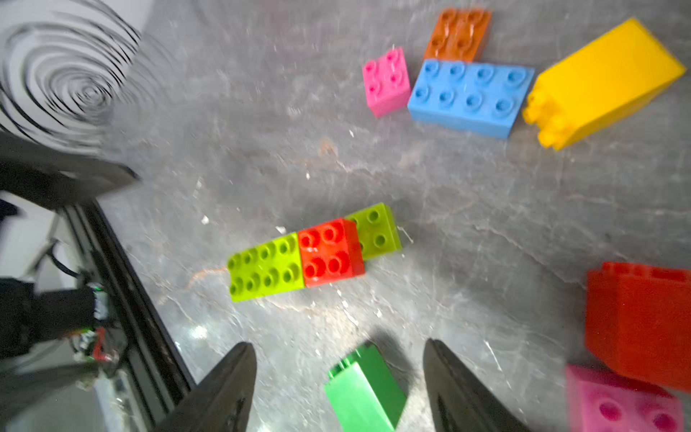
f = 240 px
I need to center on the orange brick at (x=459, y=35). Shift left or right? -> right
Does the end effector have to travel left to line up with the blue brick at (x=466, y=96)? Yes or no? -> no
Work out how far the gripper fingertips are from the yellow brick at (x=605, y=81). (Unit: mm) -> about 163 millimetres
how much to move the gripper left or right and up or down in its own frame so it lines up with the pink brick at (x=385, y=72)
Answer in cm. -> 3.2 centimetres right, then 9.6 centimetres up
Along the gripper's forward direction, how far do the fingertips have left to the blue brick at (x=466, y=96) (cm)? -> about 9.7 centimetres
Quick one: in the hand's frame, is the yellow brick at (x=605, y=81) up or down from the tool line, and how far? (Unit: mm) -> 89 millimetres up
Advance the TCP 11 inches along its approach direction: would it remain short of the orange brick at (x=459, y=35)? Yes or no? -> no
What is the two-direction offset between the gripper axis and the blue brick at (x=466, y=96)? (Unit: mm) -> 75 millimetres right, then 82 millimetres up
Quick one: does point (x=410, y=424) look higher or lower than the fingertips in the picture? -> lower
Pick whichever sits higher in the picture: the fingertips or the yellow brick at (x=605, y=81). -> the yellow brick at (x=605, y=81)
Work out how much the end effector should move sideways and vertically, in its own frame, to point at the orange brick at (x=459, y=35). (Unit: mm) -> 76 millimetres right, then 115 millimetres up
